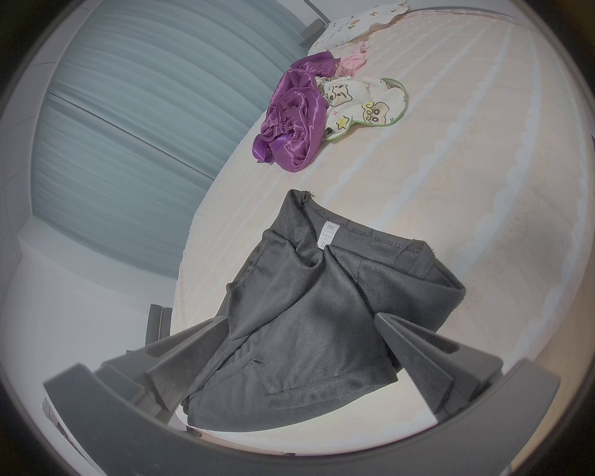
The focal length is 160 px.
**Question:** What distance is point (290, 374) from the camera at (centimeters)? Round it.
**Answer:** Point (290, 374) sits about 12 centimeters away.

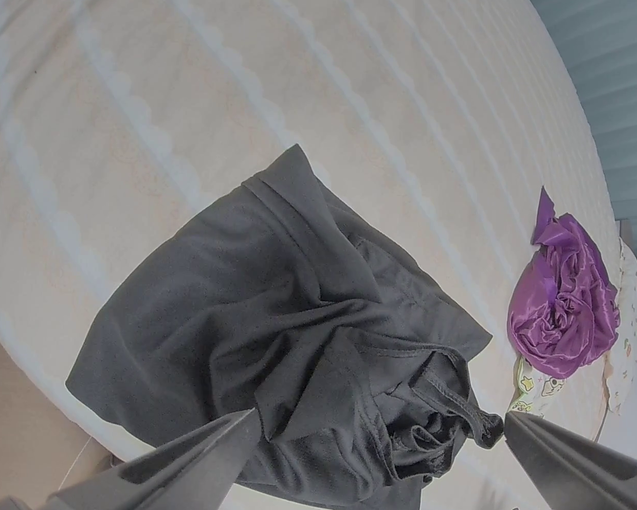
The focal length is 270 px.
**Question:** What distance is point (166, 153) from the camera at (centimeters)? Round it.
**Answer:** Point (166, 153) sits about 16 centimeters away.

